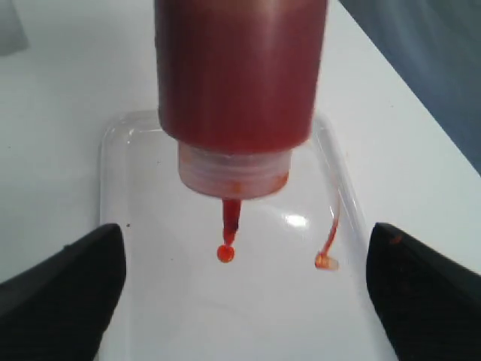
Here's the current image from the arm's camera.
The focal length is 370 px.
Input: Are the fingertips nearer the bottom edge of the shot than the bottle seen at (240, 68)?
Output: yes
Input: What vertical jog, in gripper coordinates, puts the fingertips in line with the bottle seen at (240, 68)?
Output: 6.2 cm up
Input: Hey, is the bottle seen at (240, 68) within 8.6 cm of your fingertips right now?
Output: yes
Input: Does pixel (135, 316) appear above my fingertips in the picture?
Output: no
